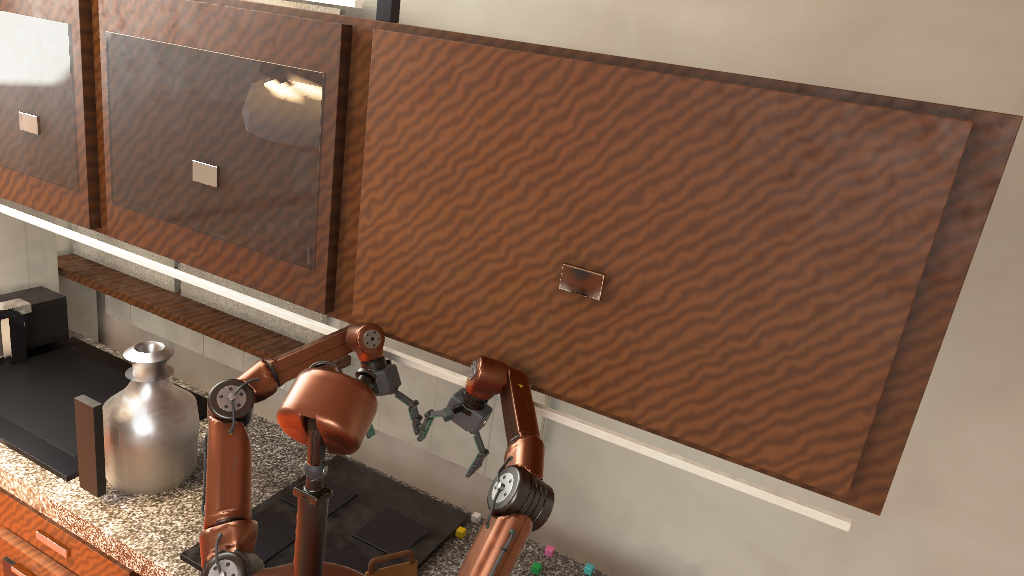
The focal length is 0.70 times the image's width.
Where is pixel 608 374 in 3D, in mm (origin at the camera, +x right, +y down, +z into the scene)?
(218, 195, 1641)

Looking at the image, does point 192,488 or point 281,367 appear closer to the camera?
point 281,367

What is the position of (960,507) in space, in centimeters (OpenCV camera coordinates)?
(129.3, 63.3, 209.4)

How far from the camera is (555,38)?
2336 mm

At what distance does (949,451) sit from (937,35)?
1146mm

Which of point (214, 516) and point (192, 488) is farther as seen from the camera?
point (192, 488)

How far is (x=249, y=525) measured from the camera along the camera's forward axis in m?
1.52

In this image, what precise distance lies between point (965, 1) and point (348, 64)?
5.102ft

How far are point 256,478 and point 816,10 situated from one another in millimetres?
2303

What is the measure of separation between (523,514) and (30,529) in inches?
78.25

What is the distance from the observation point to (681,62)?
7.129 feet

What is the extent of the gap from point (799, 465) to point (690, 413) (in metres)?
0.24

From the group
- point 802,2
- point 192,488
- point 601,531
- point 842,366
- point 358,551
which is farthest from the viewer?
point 601,531

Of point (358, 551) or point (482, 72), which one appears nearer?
point (482, 72)

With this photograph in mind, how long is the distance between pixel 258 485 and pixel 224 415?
1002 millimetres

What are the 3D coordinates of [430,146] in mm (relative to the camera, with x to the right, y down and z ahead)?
(-193, -336, 1723)

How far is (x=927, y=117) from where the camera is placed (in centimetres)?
124.8

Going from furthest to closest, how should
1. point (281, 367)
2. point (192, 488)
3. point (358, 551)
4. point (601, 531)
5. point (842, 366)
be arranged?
1. point (601, 531)
2. point (192, 488)
3. point (358, 551)
4. point (281, 367)
5. point (842, 366)

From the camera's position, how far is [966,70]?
1855 mm

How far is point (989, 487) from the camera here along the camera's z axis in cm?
204.7

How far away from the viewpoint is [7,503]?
8.088 ft

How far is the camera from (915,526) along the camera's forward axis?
2163 mm

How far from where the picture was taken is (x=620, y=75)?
1.48m
